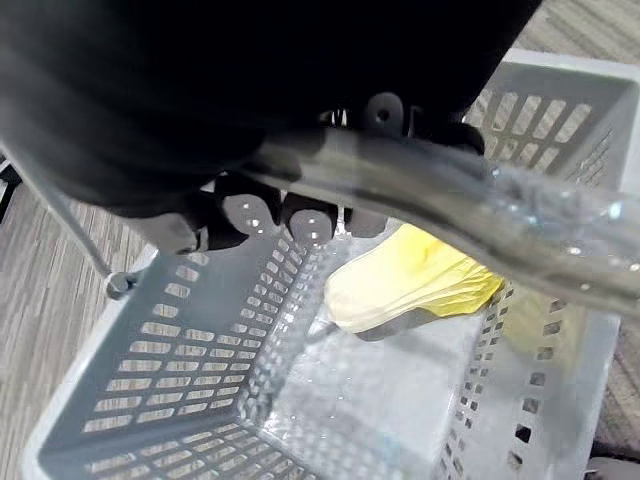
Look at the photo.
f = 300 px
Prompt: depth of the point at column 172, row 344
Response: 24.2 cm.

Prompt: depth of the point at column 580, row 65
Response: 17.0 cm.

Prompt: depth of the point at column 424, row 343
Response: 30.5 cm.

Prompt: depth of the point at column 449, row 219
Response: 7.2 cm.

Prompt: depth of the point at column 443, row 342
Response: 29.9 cm.

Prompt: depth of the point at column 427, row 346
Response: 30.3 cm.

